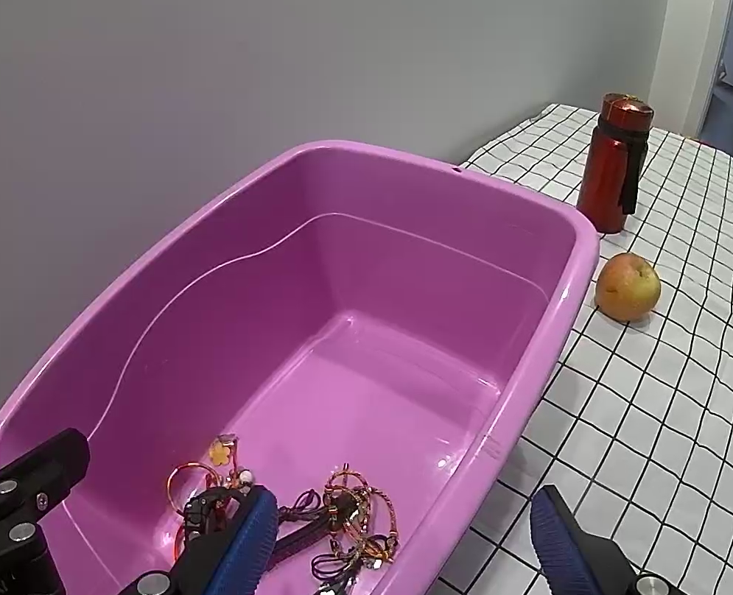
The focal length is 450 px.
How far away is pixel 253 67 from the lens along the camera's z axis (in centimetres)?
36.8

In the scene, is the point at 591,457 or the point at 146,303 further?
the point at 591,457

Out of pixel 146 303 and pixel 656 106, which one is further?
pixel 656 106

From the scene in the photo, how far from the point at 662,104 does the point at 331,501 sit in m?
2.165

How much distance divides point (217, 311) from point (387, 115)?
33.3 cm

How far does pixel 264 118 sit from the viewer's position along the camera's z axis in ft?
1.331

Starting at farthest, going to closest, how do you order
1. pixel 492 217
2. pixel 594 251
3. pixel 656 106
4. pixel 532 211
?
pixel 656 106, pixel 492 217, pixel 532 211, pixel 594 251

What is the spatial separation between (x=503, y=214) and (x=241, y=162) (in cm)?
24.8

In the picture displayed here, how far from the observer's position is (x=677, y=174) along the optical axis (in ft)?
2.200

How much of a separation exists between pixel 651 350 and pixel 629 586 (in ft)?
1.388

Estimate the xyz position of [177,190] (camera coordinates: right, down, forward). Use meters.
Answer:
(-0.165, -0.100, 0.371)

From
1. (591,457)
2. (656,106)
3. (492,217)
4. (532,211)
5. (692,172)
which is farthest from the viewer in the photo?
(656,106)

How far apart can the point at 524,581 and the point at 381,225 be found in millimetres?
307

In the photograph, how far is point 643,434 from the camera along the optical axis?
34.5 centimetres

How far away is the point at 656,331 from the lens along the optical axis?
42.3 cm

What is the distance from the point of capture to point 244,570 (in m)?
0.083

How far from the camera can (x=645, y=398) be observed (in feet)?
1.216

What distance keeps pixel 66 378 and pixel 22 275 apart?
0.369ft

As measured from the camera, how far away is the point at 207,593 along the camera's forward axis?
0.068 meters

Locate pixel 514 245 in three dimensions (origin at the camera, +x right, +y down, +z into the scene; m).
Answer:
(0.104, -0.040, 0.311)

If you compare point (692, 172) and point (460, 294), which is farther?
point (692, 172)

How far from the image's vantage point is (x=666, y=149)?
2.438ft

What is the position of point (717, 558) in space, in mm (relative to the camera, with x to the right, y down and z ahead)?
(300, 206, 250)
